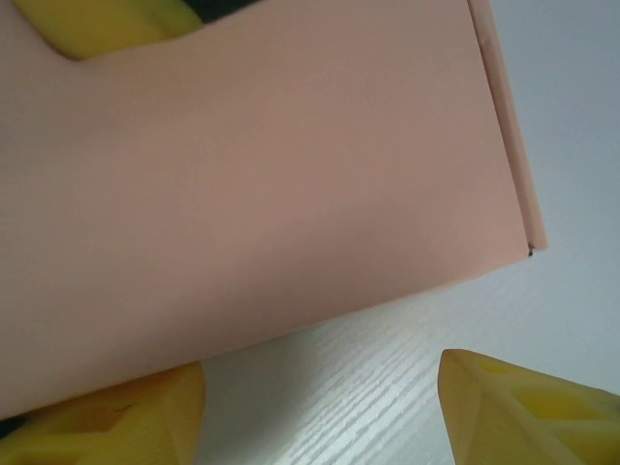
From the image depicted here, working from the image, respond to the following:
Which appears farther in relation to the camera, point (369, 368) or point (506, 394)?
point (369, 368)

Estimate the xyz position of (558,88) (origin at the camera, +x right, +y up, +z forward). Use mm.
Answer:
(132, 77, 203)

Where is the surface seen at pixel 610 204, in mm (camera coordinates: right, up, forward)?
(161, 15, 204)

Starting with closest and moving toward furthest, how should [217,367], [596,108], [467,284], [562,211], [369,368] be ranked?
[217,367] → [369,368] → [467,284] → [562,211] → [596,108]

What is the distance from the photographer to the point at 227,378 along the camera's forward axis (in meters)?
0.111

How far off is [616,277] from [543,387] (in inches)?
6.65

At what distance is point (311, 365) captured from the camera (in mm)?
122

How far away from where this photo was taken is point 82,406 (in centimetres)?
7.0

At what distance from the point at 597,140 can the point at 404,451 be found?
7.66 inches

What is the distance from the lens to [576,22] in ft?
0.727

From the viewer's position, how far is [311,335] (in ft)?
0.405

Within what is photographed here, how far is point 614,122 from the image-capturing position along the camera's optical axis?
0.220 meters

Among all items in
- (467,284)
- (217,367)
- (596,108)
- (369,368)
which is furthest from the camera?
(596,108)

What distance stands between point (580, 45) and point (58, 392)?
286 mm

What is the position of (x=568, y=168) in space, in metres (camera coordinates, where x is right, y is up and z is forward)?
(0.132, 0.033, 0.195)

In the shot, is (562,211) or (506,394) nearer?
(506,394)

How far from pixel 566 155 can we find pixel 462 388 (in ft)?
0.561

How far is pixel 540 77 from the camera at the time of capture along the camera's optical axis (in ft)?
0.651

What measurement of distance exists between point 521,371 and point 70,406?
3.42 inches

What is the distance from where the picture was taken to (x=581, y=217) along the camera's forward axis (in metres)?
0.192

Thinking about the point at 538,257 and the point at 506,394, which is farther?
the point at 538,257

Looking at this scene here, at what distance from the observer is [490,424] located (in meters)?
0.066

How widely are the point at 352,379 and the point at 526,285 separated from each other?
9.5cm
